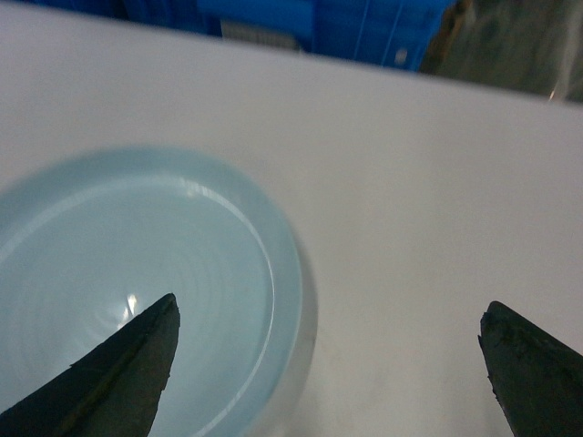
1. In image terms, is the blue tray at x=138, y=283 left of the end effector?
Yes
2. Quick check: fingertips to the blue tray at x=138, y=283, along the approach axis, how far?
0.076 meters forward.
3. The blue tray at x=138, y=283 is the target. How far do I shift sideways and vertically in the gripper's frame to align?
0.095 meters left; 0.055 meters down.
